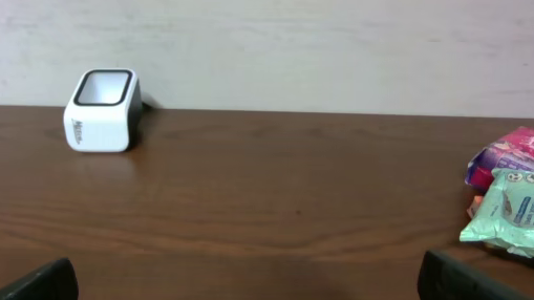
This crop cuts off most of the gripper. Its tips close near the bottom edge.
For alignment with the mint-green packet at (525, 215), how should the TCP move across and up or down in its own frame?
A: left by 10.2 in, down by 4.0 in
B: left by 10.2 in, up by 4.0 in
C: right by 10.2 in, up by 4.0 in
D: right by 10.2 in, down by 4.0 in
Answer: D
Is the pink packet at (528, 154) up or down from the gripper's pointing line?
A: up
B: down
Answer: B
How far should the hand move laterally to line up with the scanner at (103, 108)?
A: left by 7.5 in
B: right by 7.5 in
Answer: A
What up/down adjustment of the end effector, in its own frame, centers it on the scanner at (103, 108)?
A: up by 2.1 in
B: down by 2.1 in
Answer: B
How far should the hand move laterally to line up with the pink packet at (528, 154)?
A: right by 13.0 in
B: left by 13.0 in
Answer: A
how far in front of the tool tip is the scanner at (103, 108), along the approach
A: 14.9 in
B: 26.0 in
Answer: A
